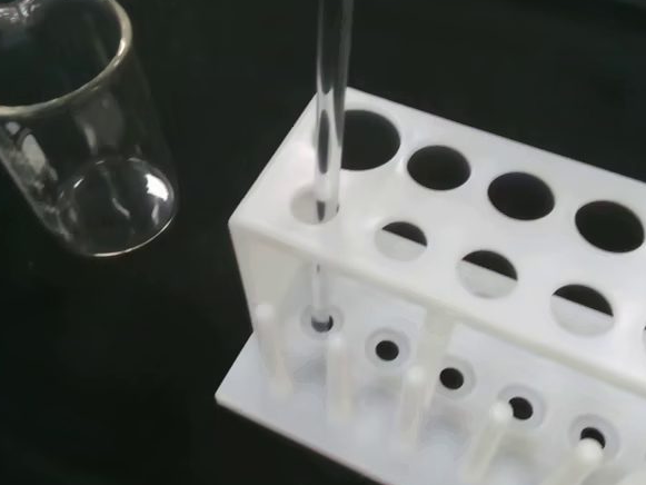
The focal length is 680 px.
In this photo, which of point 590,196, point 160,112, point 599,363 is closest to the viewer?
point 599,363

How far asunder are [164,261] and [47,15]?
0.113 metres

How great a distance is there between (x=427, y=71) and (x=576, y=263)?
201mm

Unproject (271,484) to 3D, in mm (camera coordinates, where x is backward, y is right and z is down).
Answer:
(-257, -19, 92)

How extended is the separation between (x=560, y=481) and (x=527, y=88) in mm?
224

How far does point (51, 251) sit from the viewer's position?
31.9 cm

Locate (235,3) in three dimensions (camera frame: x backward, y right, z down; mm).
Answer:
(-414, -53, -144)

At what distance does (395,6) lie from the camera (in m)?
0.408

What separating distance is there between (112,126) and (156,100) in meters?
0.114

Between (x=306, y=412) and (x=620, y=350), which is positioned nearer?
(x=620, y=350)

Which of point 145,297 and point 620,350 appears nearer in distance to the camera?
point 620,350

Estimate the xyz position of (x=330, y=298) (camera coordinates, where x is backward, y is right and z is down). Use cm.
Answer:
(-28.1, 0.3, 2.3)

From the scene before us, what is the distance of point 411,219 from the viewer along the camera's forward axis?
21.5 centimetres

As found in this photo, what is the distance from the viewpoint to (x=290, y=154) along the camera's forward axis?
0.765 ft

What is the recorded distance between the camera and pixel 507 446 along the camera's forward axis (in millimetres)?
257

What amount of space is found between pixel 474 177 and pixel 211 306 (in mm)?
134

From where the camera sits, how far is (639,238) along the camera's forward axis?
0.718 ft

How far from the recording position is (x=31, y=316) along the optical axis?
0.984ft

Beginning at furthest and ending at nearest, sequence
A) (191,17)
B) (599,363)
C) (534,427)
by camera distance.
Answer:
(191,17) → (534,427) → (599,363)

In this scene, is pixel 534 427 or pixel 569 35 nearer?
pixel 534 427

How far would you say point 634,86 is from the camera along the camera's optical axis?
0.365 m

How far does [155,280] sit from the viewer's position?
12.14 inches

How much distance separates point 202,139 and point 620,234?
209 millimetres
